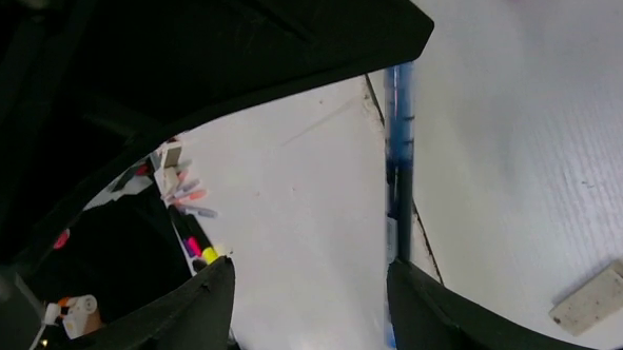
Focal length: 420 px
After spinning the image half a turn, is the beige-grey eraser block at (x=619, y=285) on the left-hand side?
yes
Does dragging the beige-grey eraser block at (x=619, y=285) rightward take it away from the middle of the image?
yes
